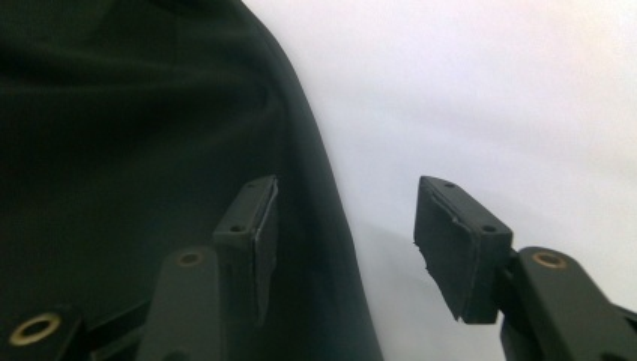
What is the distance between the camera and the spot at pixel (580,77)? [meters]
0.162 m
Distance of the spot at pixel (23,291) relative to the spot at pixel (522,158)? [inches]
8.0 in
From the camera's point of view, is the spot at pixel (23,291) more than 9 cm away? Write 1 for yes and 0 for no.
1
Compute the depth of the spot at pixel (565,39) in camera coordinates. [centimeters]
17.5 cm
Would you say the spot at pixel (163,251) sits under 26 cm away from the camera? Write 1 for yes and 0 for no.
1
